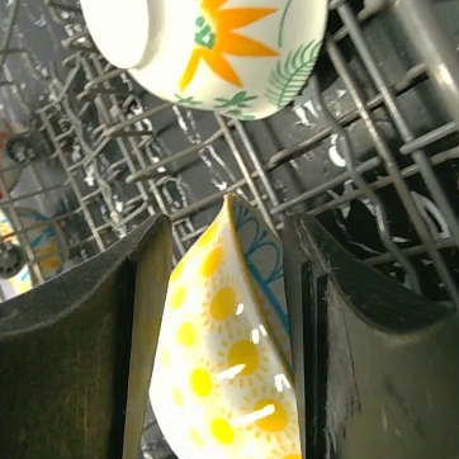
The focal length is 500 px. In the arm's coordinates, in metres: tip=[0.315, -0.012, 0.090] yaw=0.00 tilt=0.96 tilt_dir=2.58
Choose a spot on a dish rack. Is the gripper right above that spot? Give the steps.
Dish rack: at (403, 136)
Going straight down, the gripper lands at: (377, 158)
Error right in the image ~ 0.012 m
Error up in the image ~ 0.013 m
Image right, in the arm's axes = (cos(yaw), sin(yaw)) = (cos(0.00), sin(0.00)) = (1.000, 0.000)
Image up, in the arm's axes = (-sin(yaw), cos(yaw)) = (0.000, 1.000)
Move = error right * image right + error up * image up = 0.012 * (1.000, 0.000) + 0.013 * (0.000, 1.000) = (0.012, 0.013) m
Target = tip + move = (0.315, -0.012) + (0.012, 0.013) = (0.327, 0.001) m
Distance to move = sqrt(0.012**2 + 0.013**2) = 0.018 m
Lined up (within 0.02 m)? 0.018 < 0.02, so yes
